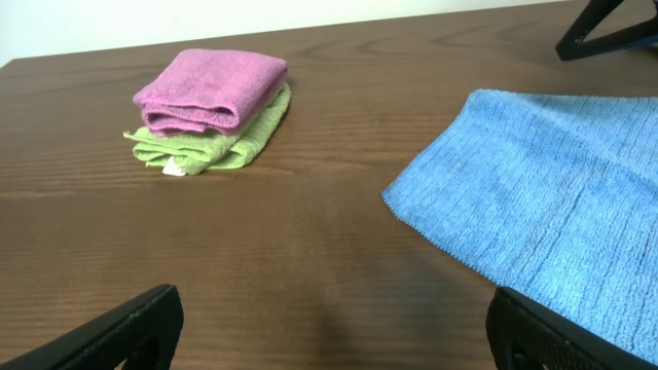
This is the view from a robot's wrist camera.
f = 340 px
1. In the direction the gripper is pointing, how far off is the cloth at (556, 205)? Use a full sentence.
Along the gripper's pointing direction, the cloth at (556, 205) lies ahead of the fingertips by 6.3 in.
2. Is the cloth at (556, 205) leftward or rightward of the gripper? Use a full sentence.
With the gripper as reference, the cloth at (556, 205) sits to the right.
